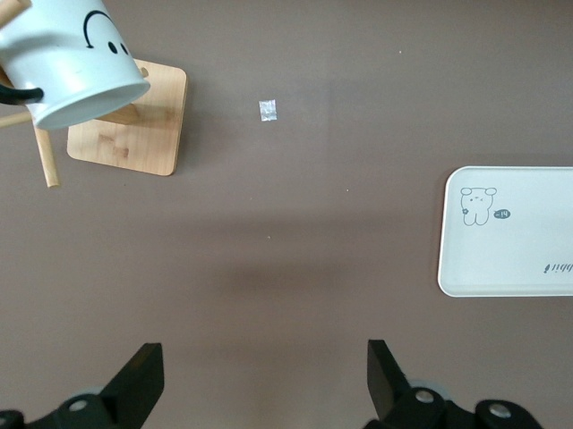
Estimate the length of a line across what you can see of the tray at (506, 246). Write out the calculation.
True span ~ 21.9 cm
Opposite edges: (505, 167), (505, 296)
Span in pixels = 296 - 167 = 129 px
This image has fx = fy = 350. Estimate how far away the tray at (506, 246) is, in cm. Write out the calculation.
Depth = focal length * true span / span in pixels = 350 * 21.9 / 129 = 59.4 cm
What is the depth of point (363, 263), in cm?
57.3
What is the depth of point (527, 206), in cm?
56.2
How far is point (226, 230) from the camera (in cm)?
55.6
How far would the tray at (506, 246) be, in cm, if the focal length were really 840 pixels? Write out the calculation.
Depth = focal length * true span / span in pixels = 840 * 21.9 / 129 = 142.6 cm
